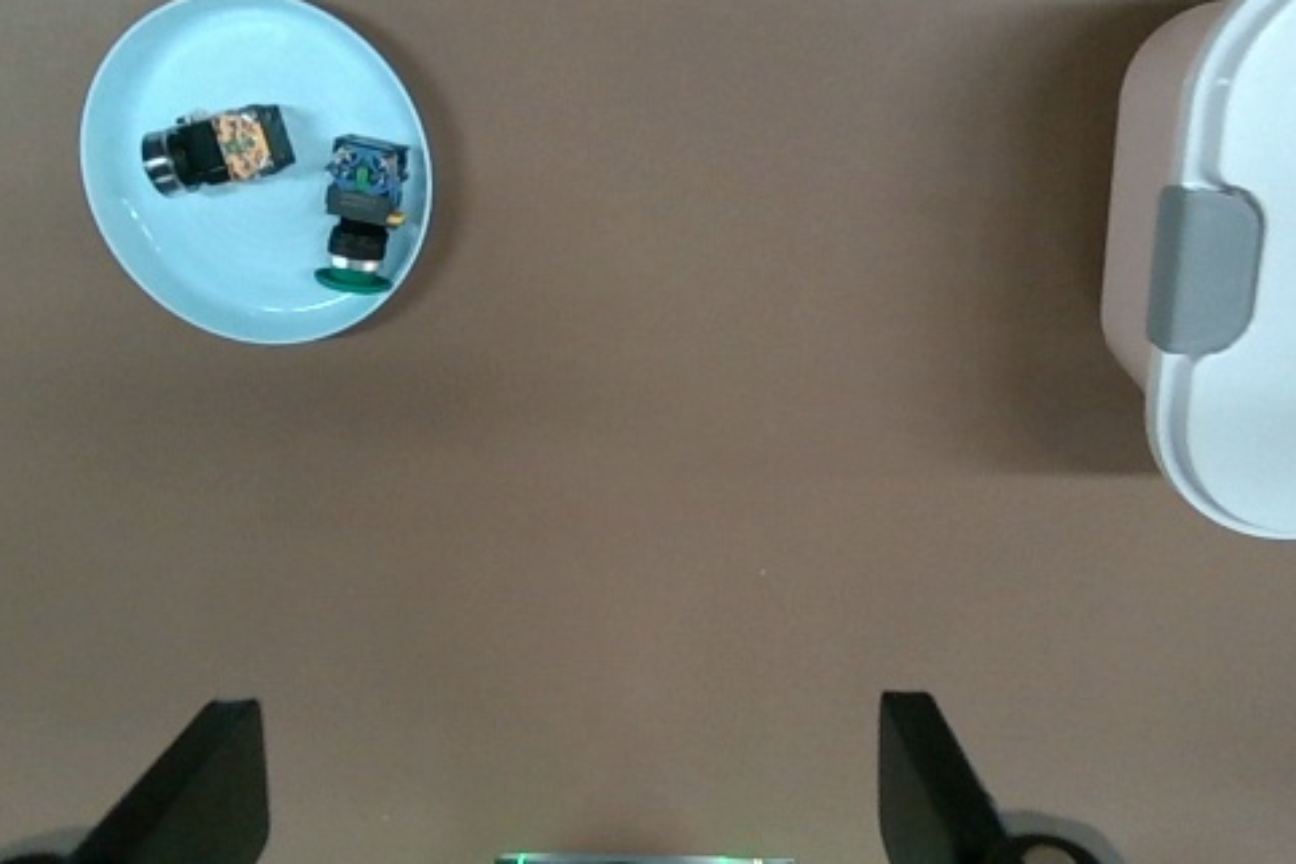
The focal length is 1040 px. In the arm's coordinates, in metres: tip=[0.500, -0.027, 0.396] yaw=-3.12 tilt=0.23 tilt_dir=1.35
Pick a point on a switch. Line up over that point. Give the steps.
Switch: pixel (221, 154)
Spot straight below the gripper: (665, 205)
Offset right in the image ≈ -0.222 m
Offset up in the image ≈ 0.035 m
Image right, in the arm's axes = (cos(yaw), sin(yaw)) = (cos(-3.12), sin(-3.12)) = (-1.000, -0.022)
Image up, in the arm's axes = (-sin(yaw), cos(yaw)) = (0.022, -1.000)
Move = offset right × image right + offset up × image up = -0.222 × (-1.000, -0.022) + 0.035 × (0.022, -1.000) = (0.223, -0.030) m
Target = tip + move = (0.500, -0.027) + (0.223, -0.030) = (0.723, -0.057) m
Length of the move = √(0.223² + (-0.030)²) = 0.225 m
Lined up before the move (within 0.02 m)? 0.225 ≥ 0.02, so no
